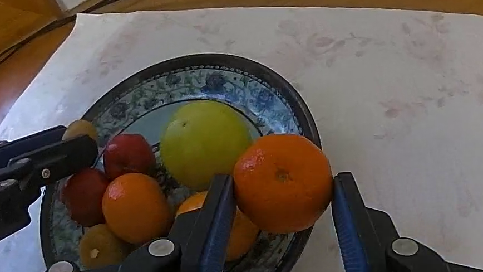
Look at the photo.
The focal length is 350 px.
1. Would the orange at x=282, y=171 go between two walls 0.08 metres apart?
Yep.
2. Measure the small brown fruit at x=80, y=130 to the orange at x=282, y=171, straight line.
13.2 centimetres.
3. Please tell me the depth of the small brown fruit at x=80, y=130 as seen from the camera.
17.3 centimetres.
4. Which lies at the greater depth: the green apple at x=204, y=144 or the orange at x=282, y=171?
The green apple.
